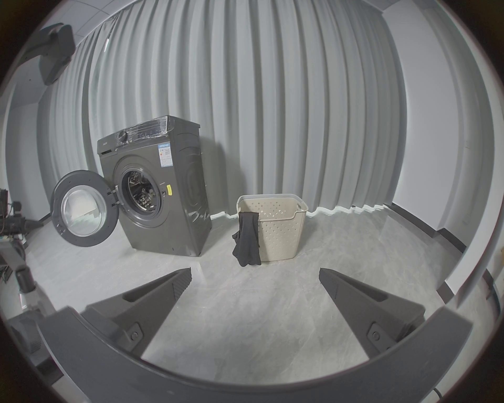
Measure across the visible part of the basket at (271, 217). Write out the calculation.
Real size: about 42.1 cm
Edge pixels: (271, 194), (273, 260)
Size in the image = sqrt((273 - 271)^2 + (260 - 194)^2) = 66 px
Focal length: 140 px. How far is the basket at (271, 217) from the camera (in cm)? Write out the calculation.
Depth = focal length * real size / size in the image = 140 * 42.1 / 66 = 89.3 cm
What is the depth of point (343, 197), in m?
1.303
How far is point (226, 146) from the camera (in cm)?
103.9
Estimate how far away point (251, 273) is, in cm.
72.3
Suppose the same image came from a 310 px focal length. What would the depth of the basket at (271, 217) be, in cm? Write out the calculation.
Depth = focal length * real size / size in the image = 310 * 42.1 / 66 = 197.7 cm
